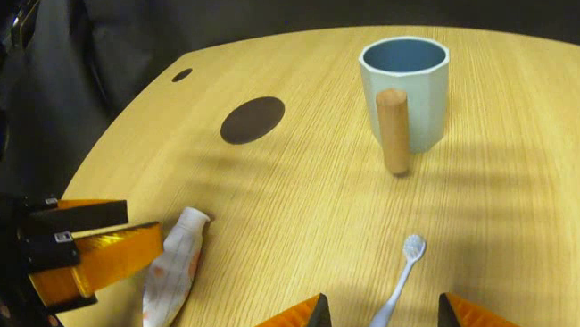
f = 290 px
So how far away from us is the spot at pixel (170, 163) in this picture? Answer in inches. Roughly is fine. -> It's roughly 16 inches from the lens.
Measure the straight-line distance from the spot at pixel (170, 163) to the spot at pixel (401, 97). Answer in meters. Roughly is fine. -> It comes to 0.33 meters.
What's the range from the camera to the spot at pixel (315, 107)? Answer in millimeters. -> It's roughly 362 millimeters from the lens.
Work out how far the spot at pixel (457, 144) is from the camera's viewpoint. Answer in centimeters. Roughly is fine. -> Roughly 25 centimeters from the viewpoint.
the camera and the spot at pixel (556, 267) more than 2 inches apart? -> yes
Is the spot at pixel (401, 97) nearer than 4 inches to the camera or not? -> no
